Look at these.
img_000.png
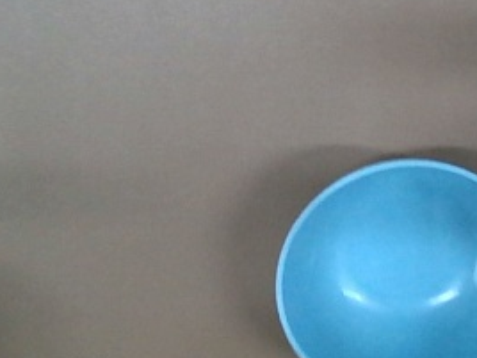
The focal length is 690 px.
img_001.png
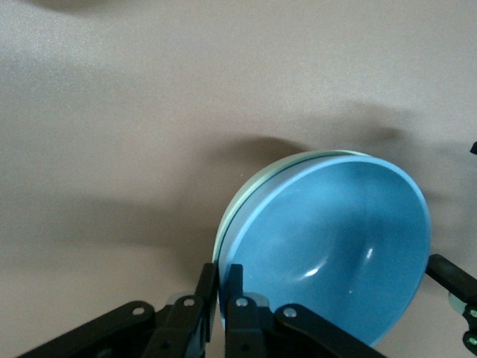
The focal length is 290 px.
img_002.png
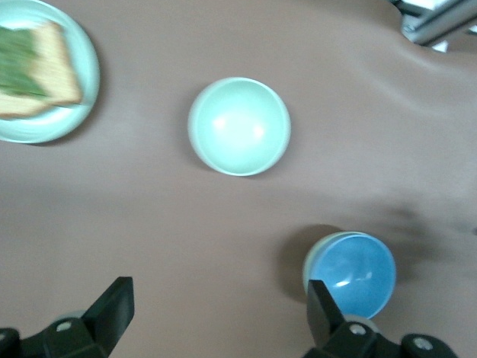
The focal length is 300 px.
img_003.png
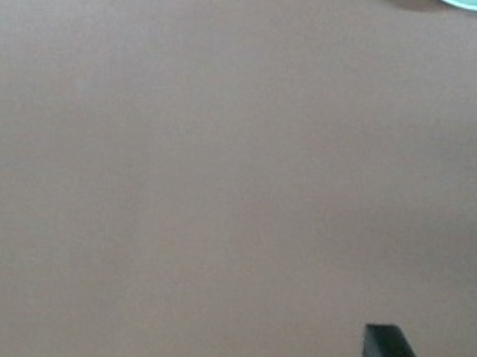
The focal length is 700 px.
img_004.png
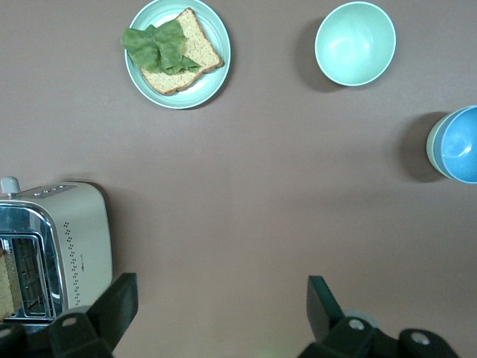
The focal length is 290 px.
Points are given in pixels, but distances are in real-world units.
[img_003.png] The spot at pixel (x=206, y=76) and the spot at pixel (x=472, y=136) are 22.3 cm apart.
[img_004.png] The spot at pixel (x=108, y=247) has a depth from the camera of 60.8 cm.
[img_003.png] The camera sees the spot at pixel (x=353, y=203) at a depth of 59.3 cm.
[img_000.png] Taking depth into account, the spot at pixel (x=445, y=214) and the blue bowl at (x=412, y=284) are 4.6 cm apart.
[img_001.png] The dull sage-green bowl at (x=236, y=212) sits 16.7 cm from the camera.
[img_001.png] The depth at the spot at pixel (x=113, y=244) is 20.9 cm.
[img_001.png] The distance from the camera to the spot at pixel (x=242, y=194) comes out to 17.0 cm.
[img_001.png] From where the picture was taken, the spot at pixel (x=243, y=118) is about 19.7 cm away.
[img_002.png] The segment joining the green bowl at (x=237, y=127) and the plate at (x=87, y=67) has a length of 23.5 cm.
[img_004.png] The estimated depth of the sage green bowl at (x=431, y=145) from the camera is 52.4 cm.
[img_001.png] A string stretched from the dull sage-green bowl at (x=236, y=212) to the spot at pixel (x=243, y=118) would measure 6.8 cm.
